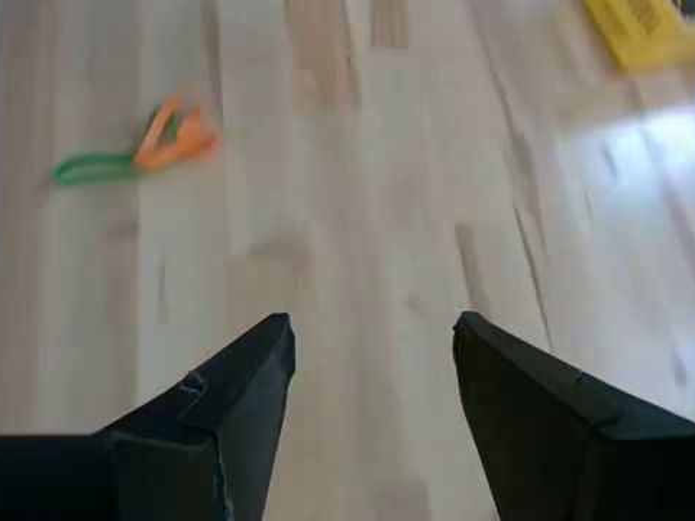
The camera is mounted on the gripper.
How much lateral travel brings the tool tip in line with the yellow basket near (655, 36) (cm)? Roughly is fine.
Should be 21 centimeters to the right.
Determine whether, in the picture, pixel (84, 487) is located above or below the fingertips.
In the picture, pixel (84, 487) is below the fingertips.
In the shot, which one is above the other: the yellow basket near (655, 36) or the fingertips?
In the shot, the yellow basket near (655, 36) is above the fingertips.
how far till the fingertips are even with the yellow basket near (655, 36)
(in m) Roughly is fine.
0.26 meters from the fingertips.
